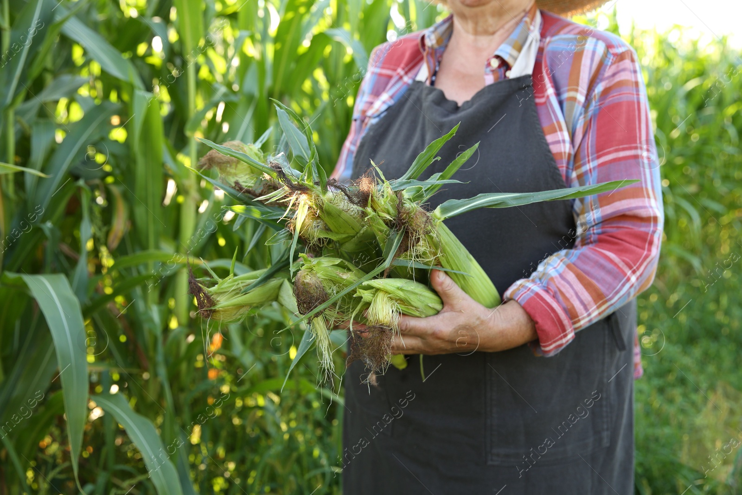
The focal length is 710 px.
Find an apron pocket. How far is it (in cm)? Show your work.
Position in the image: (550, 401)
Opposite edges: (488, 461), (614, 340)
Apparent size = √((614 − 488)² + (461 − 340)²) = 175 px
Real size ≈ 24.3 cm
Distance = focal length × real size ÷ apparent size = 710 × 24.3 ÷ 175 = 98.6 cm
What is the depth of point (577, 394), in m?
1.00
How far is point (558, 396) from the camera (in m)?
0.99
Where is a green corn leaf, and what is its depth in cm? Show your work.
Position in the image: (65, 349)
Opposite edges: (52, 274), (77, 476)
Apparent size = √((77 − 52)² + (476 − 274)²) = 204 px
Real size ≈ 30.2 cm
Distance = focal length × real size ÷ apparent size = 710 × 30.2 ÷ 204 = 105.1 cm
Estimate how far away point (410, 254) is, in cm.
80.9
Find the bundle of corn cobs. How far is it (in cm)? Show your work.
Position in the image: (348, 242)
Opposite edges: (194, 278), (627, 183)
Apparent size = √((627 − 194)² + (278 − 183)²) = 443 px
Real size ≈ 50.9 cm
Distance = focal length × real size ÷ apparent size = 710 × 50.9 ÷ 443 = 81.6 cm
